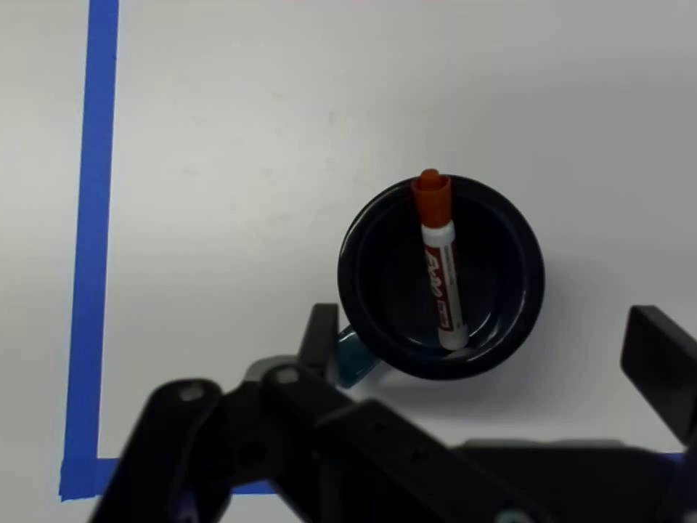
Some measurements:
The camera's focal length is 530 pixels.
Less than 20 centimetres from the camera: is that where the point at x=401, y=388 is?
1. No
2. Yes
1
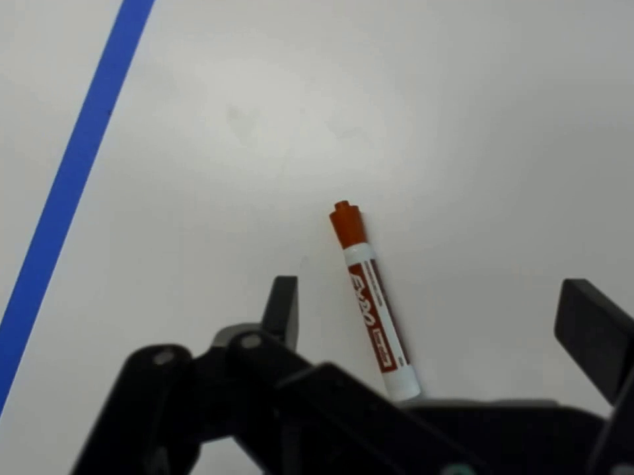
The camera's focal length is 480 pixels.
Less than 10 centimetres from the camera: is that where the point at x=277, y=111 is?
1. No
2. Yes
1
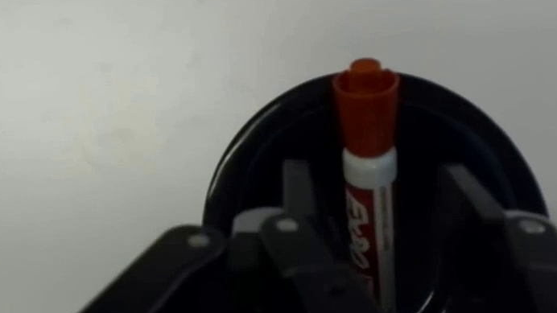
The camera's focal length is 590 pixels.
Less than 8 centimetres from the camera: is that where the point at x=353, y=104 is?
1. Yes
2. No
2
